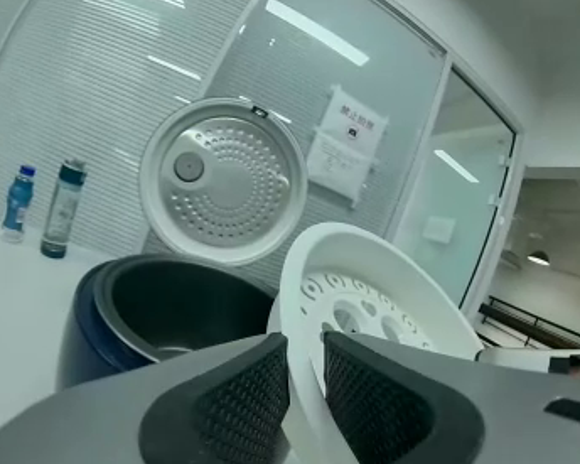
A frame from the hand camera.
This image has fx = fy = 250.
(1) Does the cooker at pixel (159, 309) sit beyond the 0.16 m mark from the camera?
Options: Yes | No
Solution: Yes
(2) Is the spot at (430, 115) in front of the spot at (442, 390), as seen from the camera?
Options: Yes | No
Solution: No
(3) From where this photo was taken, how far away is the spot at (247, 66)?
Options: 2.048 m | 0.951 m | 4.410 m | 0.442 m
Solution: 0.951 m
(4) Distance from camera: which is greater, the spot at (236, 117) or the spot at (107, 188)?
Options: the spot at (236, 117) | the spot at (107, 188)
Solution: the spot at (107, 188)
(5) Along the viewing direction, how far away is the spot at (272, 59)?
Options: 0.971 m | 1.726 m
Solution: 0.971 m
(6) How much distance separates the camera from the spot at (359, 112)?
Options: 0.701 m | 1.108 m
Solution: 1.108 m
